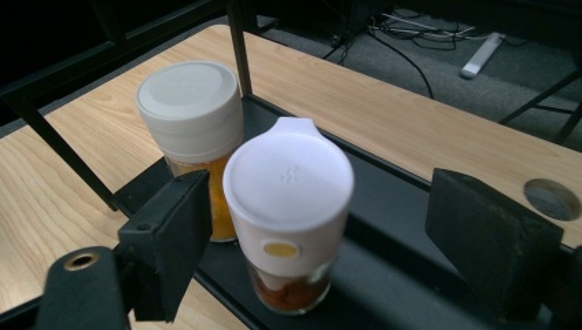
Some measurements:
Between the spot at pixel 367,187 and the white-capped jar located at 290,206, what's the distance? 18.1 cm
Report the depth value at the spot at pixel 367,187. 29.0 cm
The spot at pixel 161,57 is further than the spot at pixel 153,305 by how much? 40.8 cm
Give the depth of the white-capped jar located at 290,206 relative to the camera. 12.5 cm
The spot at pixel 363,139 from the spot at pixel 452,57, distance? 157.6 cm
